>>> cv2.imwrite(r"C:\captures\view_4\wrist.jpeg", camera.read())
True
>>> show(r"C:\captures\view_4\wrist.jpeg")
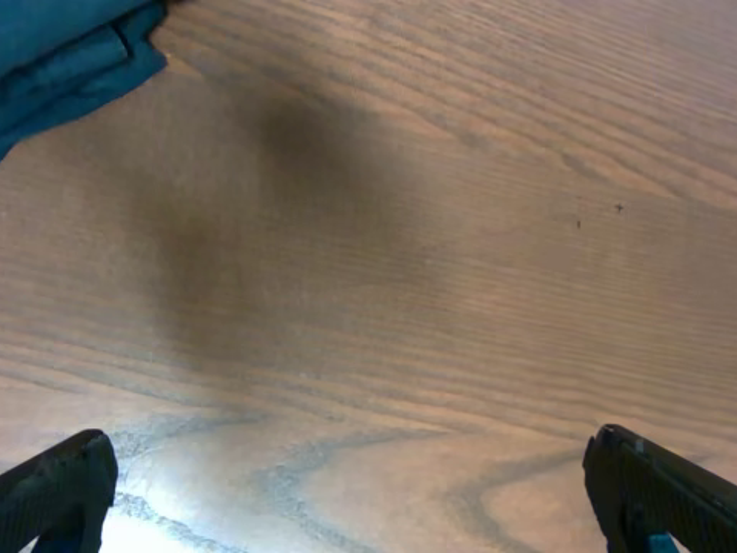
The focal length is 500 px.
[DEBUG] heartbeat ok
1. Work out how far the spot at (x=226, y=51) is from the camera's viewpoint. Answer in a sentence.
It's about 0.289 metres away.
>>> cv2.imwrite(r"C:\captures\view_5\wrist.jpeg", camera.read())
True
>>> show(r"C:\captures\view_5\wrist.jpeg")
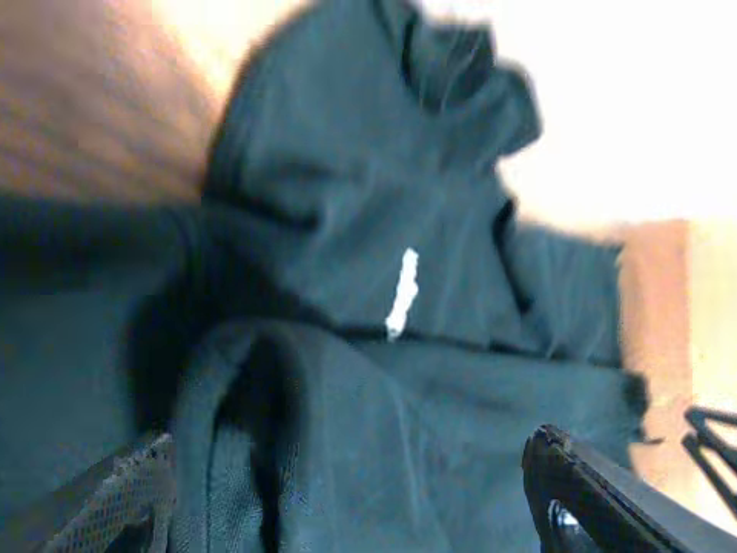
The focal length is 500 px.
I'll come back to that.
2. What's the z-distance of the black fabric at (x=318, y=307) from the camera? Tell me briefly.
Somewhere near 0.222 metres.
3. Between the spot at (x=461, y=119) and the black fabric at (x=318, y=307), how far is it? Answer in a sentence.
The distance is about 0.176 metres.
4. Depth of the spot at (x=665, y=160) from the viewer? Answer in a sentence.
It's about 0.704 metres away.
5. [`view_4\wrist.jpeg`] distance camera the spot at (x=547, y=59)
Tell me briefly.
Estimated at 0.357 metres.
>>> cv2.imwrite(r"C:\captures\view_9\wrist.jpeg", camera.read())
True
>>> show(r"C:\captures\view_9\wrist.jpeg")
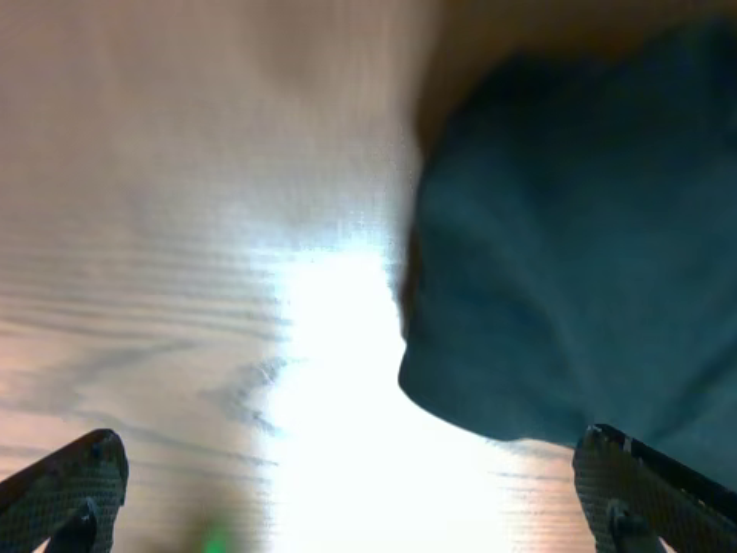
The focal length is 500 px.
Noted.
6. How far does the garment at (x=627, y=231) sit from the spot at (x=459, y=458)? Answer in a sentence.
I'd say 0.159 metres.
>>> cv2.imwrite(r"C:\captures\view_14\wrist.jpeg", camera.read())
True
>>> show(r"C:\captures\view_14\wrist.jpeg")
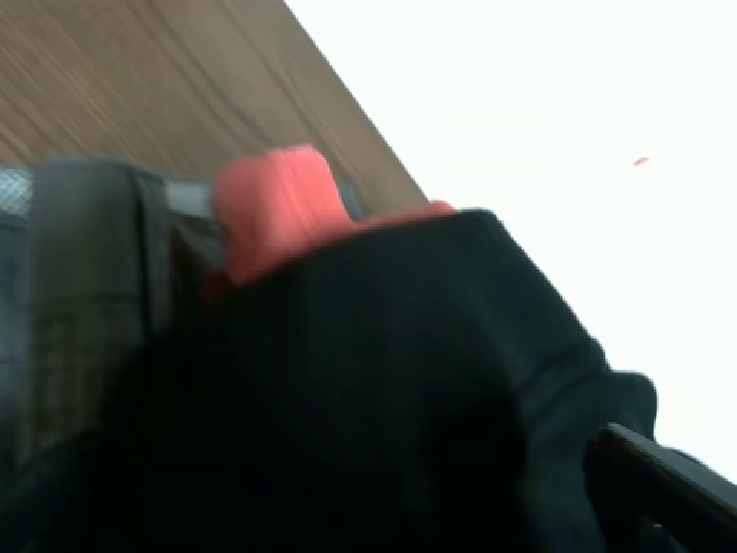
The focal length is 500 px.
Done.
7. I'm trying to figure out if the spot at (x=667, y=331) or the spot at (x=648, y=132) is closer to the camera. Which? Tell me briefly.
Looks like the spot at (x=648, y=132).
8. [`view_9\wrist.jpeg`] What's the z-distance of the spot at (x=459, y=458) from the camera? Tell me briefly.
About 0.279 metres.
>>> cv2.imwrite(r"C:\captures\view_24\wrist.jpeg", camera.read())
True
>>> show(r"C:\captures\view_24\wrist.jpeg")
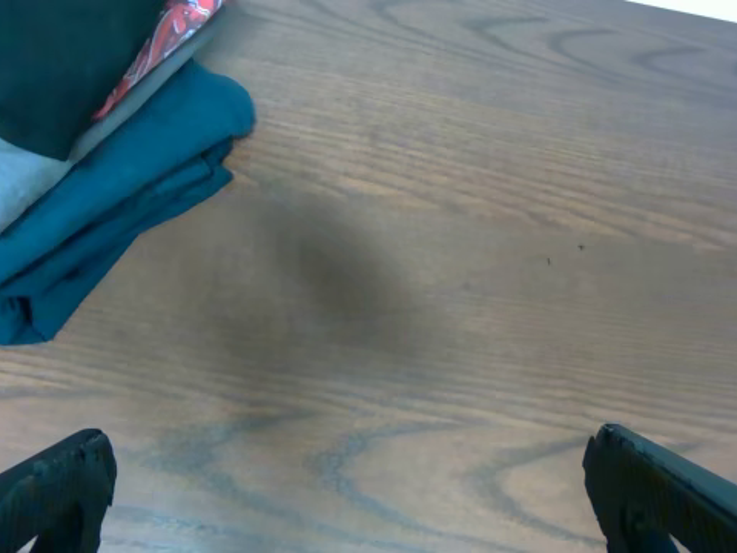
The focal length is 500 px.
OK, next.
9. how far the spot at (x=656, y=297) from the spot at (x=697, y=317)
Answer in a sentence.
They're about 0.040 metres apart.
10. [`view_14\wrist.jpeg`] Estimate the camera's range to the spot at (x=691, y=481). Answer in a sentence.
I'd say 0.071 metres.
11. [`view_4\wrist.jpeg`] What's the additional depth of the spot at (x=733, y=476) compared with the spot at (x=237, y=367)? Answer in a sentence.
My estimate is 0.085 metres.
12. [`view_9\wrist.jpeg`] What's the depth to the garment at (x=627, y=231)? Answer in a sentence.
It's roughly 0.180 metres from the lens.
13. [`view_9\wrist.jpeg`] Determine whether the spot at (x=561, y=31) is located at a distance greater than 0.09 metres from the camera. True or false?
True
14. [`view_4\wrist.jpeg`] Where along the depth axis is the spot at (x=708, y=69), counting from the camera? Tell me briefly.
Roughly 0.403 metres from the viewpoint.
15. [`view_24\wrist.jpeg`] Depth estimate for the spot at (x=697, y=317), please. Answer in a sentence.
That's 0.443 metres.
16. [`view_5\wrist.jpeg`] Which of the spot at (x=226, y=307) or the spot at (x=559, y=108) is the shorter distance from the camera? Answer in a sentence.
I'd say the spot at (x=226, y=307).
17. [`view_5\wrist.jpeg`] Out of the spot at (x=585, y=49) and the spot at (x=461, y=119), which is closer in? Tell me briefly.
The spot at (x=461, y=119).
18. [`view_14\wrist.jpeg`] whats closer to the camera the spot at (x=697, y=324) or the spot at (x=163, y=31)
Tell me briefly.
the spot at (x=163, y=31)
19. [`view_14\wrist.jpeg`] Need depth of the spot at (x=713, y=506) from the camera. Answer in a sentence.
Its depth is about 0.066 metres.
